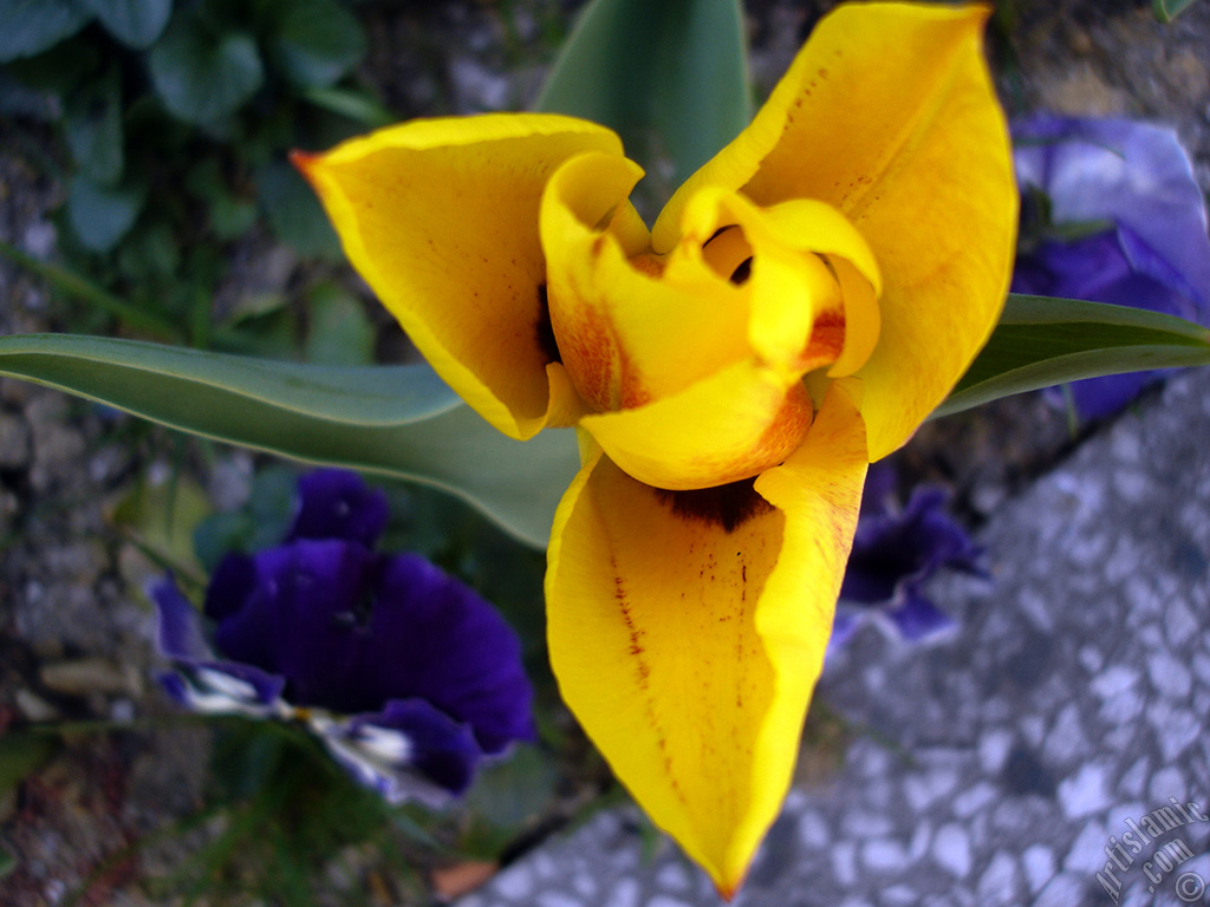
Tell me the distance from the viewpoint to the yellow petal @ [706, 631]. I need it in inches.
~5.1 in

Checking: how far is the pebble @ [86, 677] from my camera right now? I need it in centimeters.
~25.9 cm

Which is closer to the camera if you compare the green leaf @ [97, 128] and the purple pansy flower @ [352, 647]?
the purple pansy flower

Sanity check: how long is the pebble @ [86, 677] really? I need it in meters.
~0.021 m

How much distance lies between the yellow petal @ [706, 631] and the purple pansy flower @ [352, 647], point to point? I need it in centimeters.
~8.5 cm

